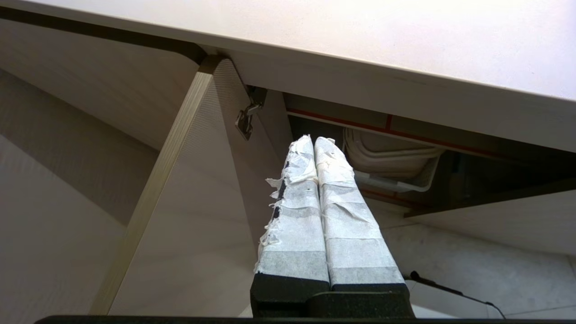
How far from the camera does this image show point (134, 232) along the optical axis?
0.733 ft

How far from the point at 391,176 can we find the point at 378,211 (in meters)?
0.229

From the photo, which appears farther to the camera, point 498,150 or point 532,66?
point 498,150

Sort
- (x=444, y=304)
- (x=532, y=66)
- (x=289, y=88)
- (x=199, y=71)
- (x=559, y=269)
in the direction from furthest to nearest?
(x=559, y=269)
(x=444, y=304)
(x=289, y=88)
(x=199, y=71)
(x=532, y=66)

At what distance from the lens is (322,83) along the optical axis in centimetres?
25.8

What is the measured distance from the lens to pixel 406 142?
2.250 ft

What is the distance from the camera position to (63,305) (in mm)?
733

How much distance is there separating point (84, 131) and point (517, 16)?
31.34 inches

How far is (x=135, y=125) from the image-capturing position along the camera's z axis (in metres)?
0.622

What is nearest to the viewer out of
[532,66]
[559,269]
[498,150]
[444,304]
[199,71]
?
[532,66]

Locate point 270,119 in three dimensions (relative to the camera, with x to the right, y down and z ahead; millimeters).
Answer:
(-29, -68, 477)

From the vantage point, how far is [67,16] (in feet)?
0.828

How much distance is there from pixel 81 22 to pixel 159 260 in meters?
0.228

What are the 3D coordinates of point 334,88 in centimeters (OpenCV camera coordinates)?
(4.1, -6.5, 26.2)

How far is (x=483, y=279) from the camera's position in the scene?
0.958 meters

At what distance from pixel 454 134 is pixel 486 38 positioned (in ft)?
1.473

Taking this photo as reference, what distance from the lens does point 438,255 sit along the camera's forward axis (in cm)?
98.8

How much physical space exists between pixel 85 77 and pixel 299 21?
1.121 ft

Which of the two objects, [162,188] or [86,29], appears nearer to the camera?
[162,188]

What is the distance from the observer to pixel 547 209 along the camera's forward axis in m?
0.445

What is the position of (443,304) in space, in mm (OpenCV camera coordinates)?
(394, 362, 733)

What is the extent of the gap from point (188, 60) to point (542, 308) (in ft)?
4.111
